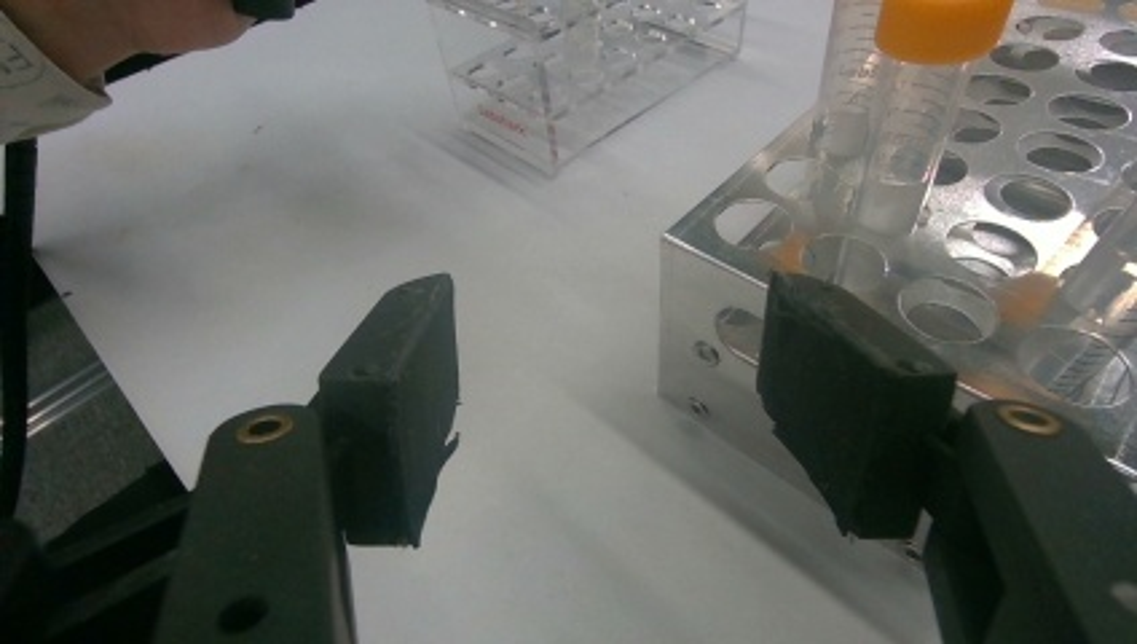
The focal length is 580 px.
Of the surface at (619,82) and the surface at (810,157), the surface at (619,82) is lower.
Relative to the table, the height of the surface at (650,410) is 0.0 cm.
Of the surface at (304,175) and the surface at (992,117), the surface at (304,175) is lower.
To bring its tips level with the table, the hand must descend 8.3 cm.
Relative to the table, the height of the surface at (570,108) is 2.9 cm.
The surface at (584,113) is 2.3 cm above the table.
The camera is 17.5 cm above the table.
